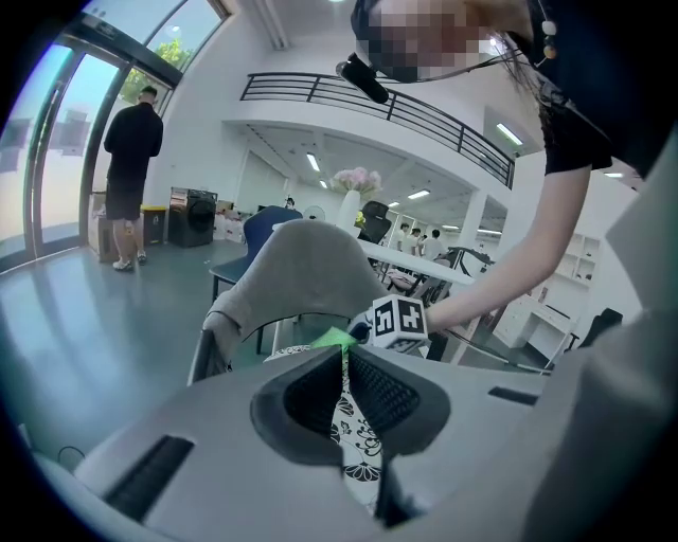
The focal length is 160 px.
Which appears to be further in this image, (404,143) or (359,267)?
(404,143)

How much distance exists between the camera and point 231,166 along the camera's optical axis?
2.879 m

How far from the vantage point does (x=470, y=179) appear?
2.261 metres

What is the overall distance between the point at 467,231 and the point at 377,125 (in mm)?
2550

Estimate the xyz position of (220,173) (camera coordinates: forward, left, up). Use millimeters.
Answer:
(2652, 2567, 2051)

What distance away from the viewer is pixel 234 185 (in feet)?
10.724

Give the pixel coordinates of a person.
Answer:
(131,169)

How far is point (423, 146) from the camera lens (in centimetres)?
215.3

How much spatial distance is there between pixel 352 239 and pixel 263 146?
506.8 centimetres

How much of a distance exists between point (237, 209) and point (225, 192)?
723mm

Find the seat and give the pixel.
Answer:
[354,450]

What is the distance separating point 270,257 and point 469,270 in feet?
8.757

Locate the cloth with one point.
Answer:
(332, 339)

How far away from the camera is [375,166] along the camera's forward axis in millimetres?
3599

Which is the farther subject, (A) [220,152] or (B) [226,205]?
(B) [226,205]

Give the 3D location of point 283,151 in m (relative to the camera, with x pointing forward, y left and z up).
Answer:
(4.022, 1.715, 3.503)

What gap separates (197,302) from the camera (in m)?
1.060

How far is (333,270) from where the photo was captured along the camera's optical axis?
0.468 metres

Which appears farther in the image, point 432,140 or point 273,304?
point 432,140

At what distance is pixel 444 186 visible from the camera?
3.325 meters
